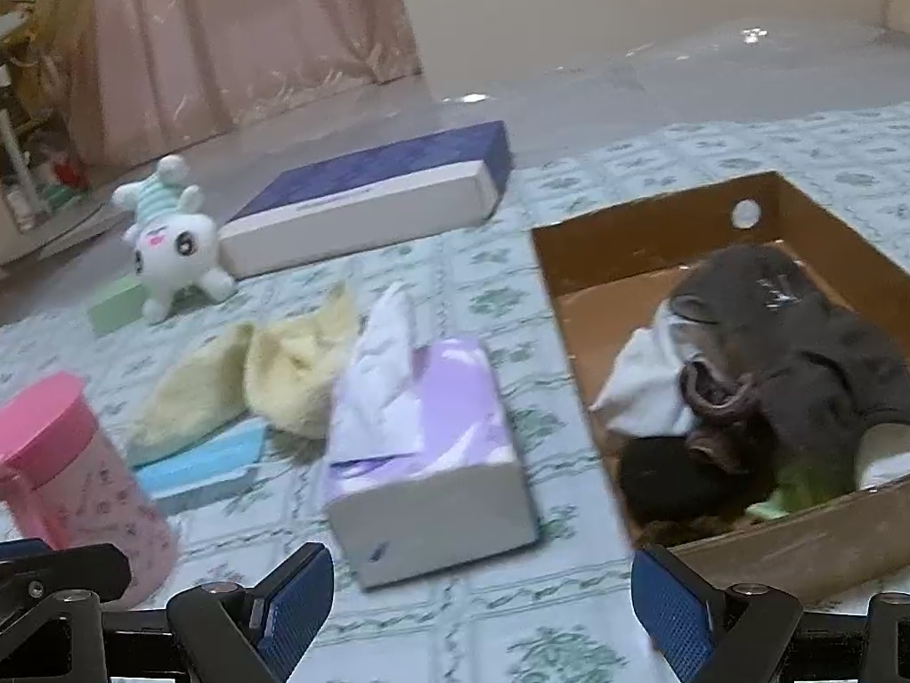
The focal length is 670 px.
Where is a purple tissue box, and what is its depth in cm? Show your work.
Position in the image: (442, 506)
Edge pixels: (322, 492), (511, 433)
Span in pixels = √((511 − 322)² + (492 − 433)²) = 198 px
Real span ≈ 9.5 cm
Distance = focal length × real span / span in pixels = 670 × 9.5 / 198 = 32.1 cm
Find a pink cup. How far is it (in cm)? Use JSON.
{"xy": [41, 450], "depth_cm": 31.3}
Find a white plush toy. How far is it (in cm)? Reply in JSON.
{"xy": [174, 240], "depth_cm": 70.2}
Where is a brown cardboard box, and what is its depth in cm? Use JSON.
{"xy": [610, 264], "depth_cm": 52.3}
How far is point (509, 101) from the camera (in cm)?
120.6
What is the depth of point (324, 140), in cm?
138.9
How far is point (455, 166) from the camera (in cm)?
72.2
